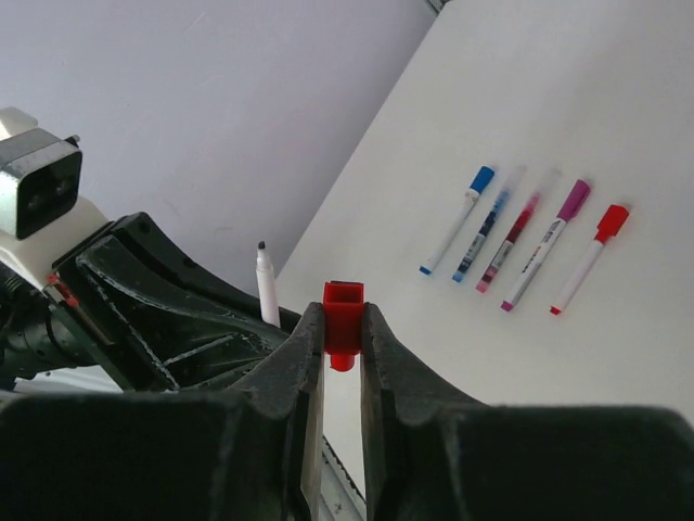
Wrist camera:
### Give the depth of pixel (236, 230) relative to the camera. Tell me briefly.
Measured from the camera, pixel (236, 230) is 81.1 cm away.

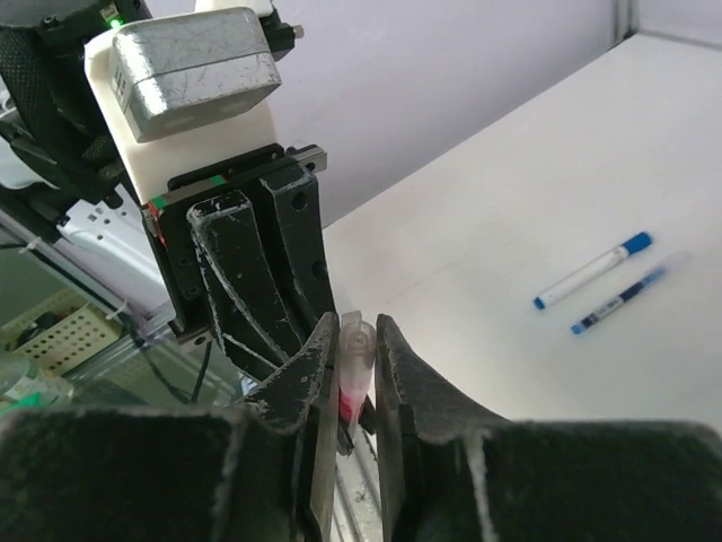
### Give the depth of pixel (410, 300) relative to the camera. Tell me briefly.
Measured from the camera, pixel (410, 300) is 57.1 cm away.

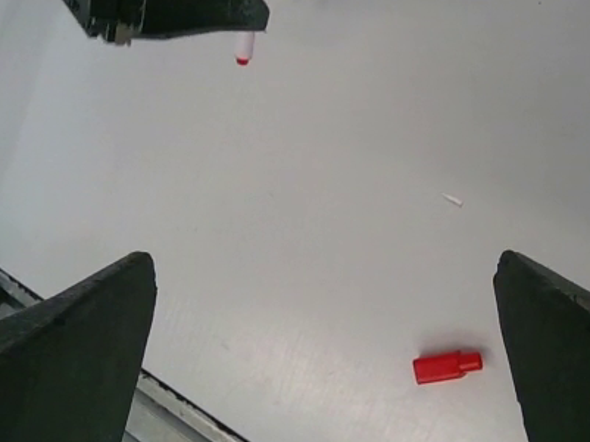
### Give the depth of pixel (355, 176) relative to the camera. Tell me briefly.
Measured from the camera, pixel (355, 176) is 33.4 cm away.

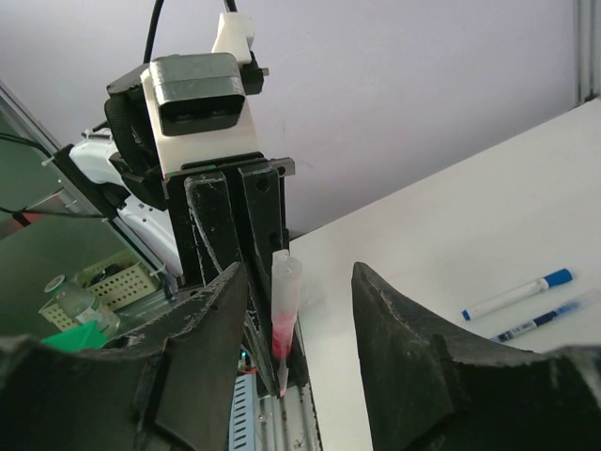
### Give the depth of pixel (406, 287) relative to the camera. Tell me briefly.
Measured from the camera, pixel (406, 287) is 57.8 cm away.

